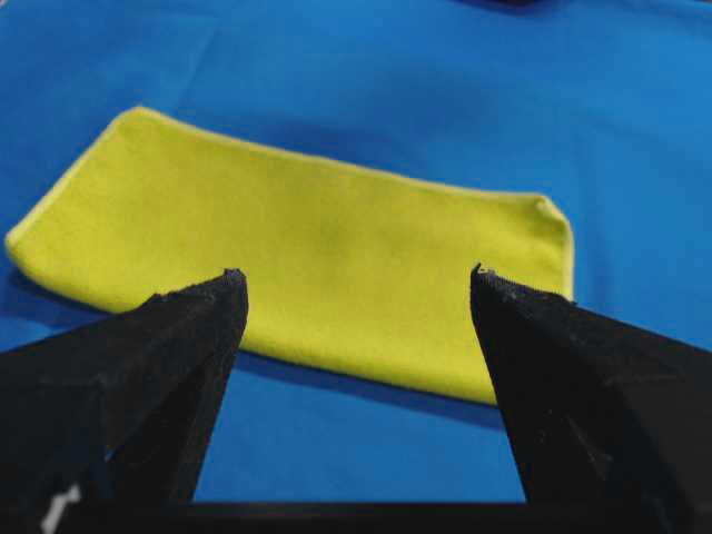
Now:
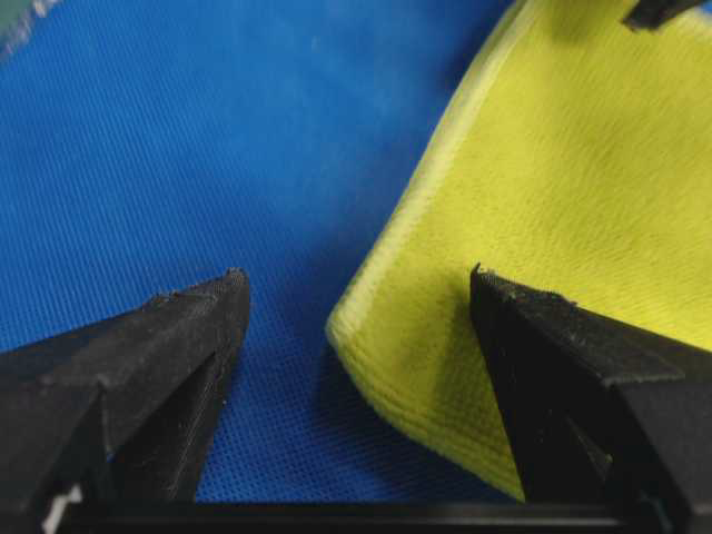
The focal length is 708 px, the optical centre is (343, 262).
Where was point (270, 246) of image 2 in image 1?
out of view
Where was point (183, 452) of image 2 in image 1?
on the gripper
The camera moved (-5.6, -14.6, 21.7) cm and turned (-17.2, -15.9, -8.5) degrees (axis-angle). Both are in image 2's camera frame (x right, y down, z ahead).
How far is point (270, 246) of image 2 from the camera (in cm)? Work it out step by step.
Same point in image 1: out of view, so can't triangulate
Estimated depth ≈ 17.5 cm
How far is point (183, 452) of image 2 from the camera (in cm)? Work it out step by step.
Same point in image 1: it moves with the camera, so can't triangulate
Estimated depth ≈ 12.4 cm
